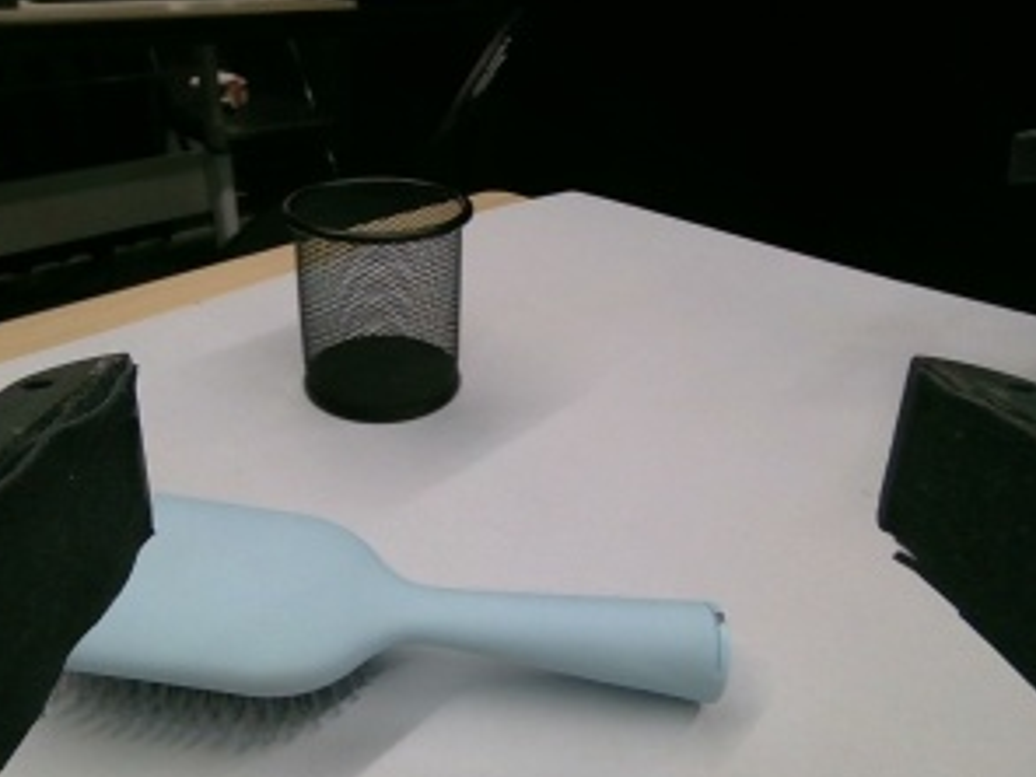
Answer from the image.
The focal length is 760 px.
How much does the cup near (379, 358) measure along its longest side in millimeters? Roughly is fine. 126
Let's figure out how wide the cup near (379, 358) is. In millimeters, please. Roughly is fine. 77
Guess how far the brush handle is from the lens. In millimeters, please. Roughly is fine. 230
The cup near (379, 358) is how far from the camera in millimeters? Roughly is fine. 362
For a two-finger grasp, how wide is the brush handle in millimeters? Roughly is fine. 23
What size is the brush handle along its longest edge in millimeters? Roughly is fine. 98
